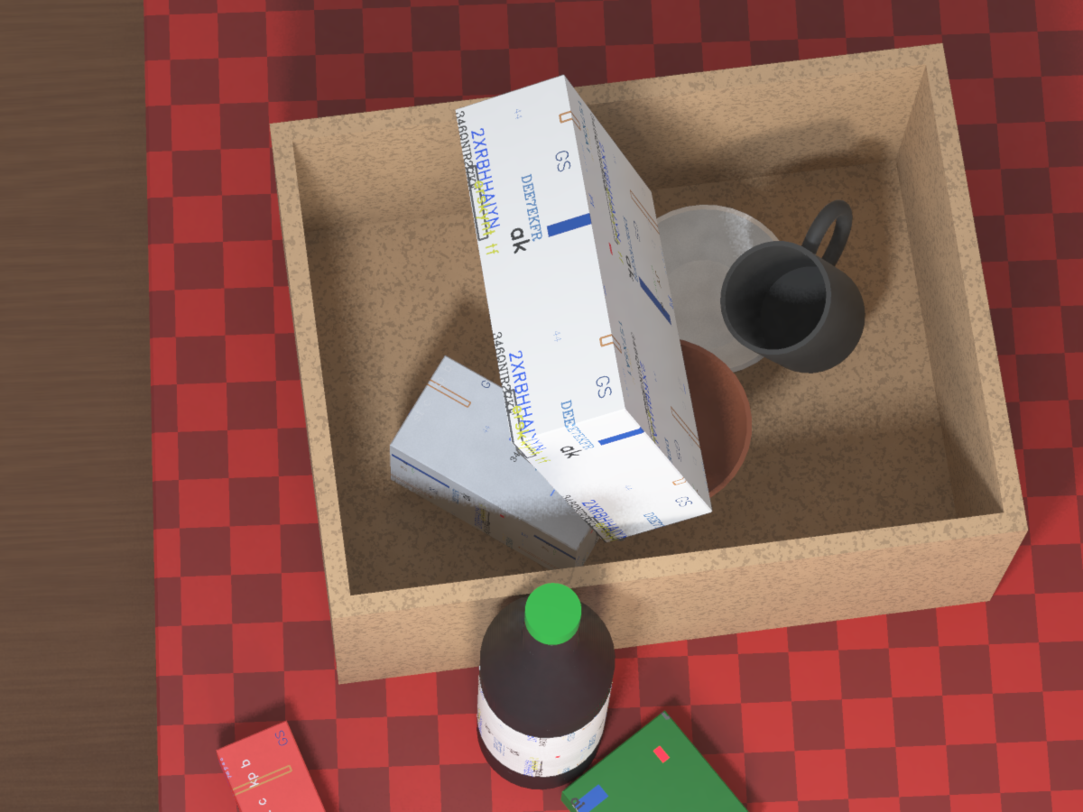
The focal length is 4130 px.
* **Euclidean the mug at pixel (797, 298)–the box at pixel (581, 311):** 29 cm.
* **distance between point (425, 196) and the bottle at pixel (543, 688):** 40 cm.
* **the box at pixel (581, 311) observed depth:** 226 cm.
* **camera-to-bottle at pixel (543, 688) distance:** 227 cm.
